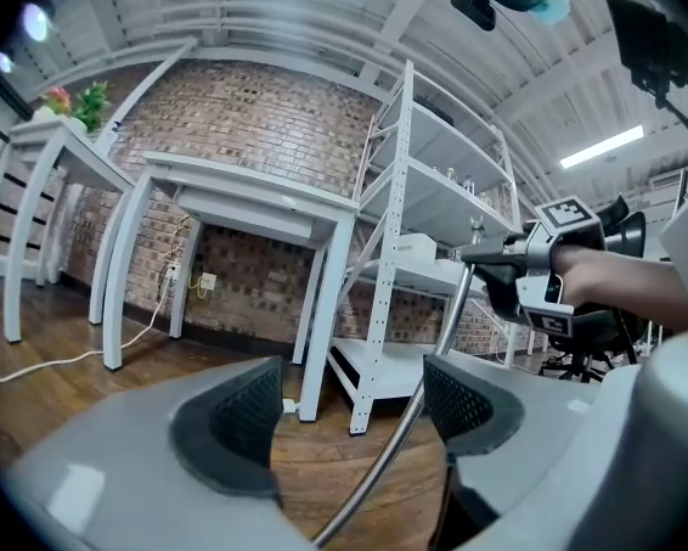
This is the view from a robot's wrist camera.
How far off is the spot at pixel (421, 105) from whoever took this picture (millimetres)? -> Looks like 728 millimetres.
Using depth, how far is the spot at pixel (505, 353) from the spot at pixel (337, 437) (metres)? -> I'd say 2.402 metres.
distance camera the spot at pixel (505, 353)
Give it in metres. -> Maybe 1.700 metres.
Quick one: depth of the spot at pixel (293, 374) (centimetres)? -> Roughly 86.1 centimetres.
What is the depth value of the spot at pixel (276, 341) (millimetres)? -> That's 1024 millimetres.
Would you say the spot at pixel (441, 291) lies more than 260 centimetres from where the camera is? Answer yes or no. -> No
